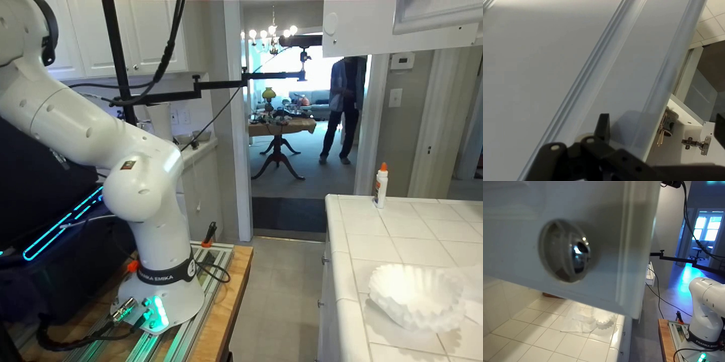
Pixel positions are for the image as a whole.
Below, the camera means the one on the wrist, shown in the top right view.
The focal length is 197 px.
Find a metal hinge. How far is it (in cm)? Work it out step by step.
Position in the image: (699, 145)
Endpoints: (683, 139), (709, 146)
Size in pixels = sqrt((709 - 683)^2 + (146 - 139)^2) = 27 px
Physical size: about 8.7 cm
Distance = focal length * physical size / size in pixels = 197 * 8.7 / 27 = 63.5 cm
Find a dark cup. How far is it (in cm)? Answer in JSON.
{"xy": [668, 122], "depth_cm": 67.5}
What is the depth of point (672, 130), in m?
0.676
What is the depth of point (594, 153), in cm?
10.3
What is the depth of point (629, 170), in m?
0.084
